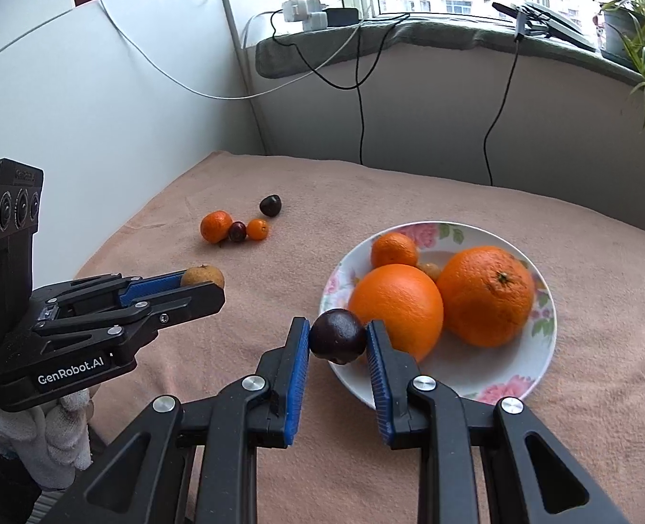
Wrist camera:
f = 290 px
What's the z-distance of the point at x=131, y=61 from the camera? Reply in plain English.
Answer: Close to 12.5 inches.
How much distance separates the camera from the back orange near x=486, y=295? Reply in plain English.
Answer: Around 6.4 inches.
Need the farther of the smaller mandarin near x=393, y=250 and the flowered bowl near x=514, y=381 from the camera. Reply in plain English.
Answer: The smaller mandarin is more distant.
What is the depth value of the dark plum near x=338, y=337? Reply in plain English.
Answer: 4.5 inches from the camera.
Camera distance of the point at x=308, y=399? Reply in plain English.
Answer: 7.7 inches, roughly.
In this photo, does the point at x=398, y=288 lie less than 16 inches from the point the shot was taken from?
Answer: Yes
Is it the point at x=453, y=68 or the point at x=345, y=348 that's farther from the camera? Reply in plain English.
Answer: It would be the point at x=453, y=68.
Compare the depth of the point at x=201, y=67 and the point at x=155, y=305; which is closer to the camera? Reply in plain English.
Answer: The point at x=155, y=305.
